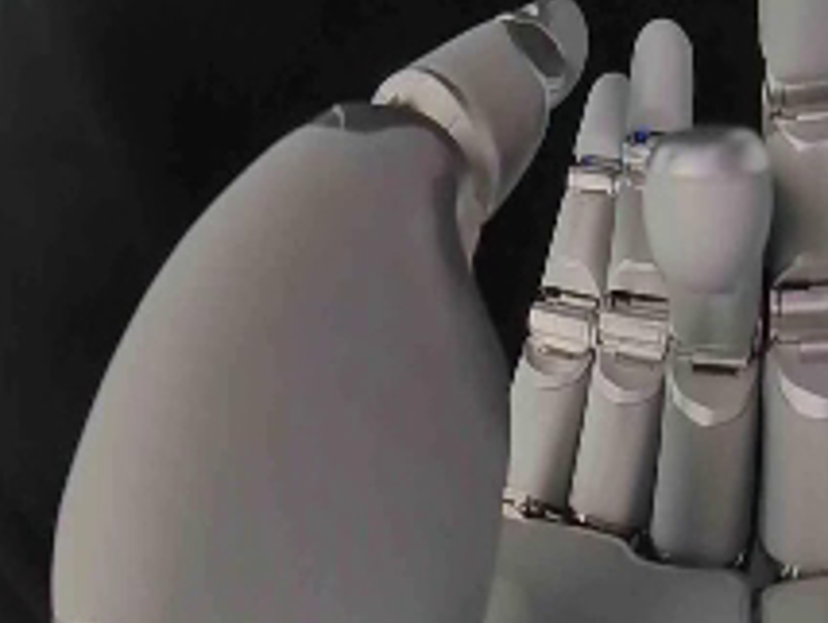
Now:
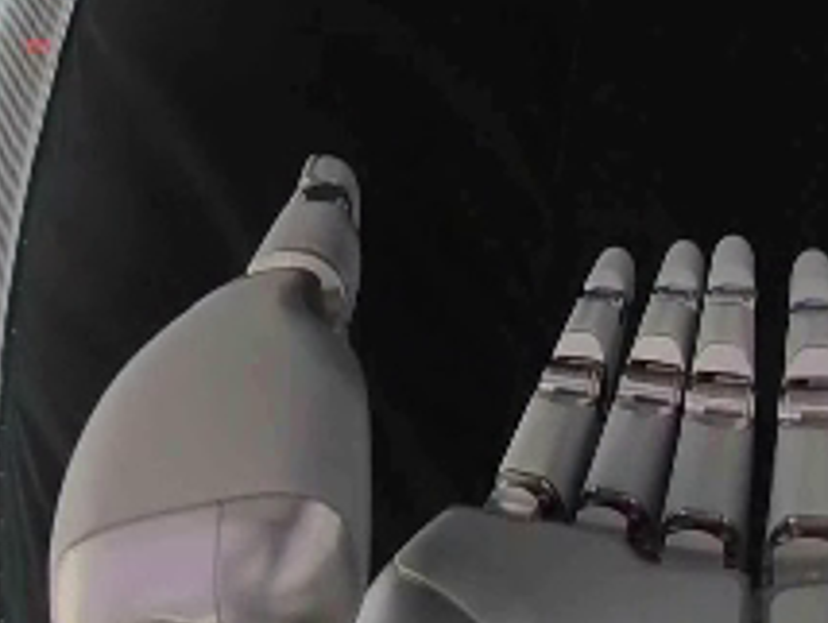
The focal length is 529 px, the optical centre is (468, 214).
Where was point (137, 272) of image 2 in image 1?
[21, 228]
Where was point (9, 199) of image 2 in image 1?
out of view
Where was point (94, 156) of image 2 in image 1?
out of view
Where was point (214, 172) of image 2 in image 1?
[115, 142]
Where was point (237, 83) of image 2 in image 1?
[153, 60]
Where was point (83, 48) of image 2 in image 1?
out of view
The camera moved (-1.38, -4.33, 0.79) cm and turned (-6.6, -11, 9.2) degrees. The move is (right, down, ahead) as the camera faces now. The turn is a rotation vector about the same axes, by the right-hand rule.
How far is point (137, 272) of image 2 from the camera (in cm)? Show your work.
Match in image 1: (21, 228)
Lens distortion: too large to triangulate
Estimated depth ≈ 82.3 cm
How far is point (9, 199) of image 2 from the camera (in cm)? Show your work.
Match in image 1: out of view, so can't triangulate
Estimated depth ≈ 105.9 cm
